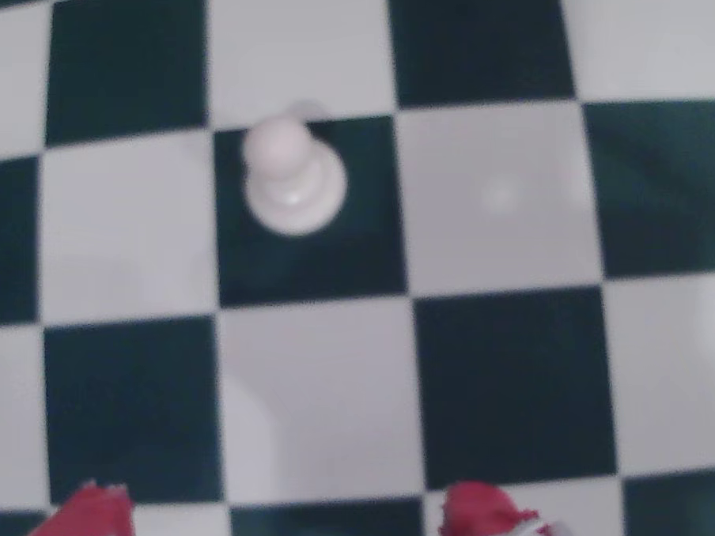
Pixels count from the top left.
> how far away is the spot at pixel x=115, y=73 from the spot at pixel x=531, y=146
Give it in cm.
I'd say 8.7cm.
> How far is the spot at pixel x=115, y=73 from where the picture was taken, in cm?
Roughly 19.7cm from the viewpoint.
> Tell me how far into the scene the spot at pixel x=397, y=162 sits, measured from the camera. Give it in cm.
Approximately 18.9cm.
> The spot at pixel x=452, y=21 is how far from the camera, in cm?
19.4cm, roughly.
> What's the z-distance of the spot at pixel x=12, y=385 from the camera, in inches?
Its depth is about 7.3in.
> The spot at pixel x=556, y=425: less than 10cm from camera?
No
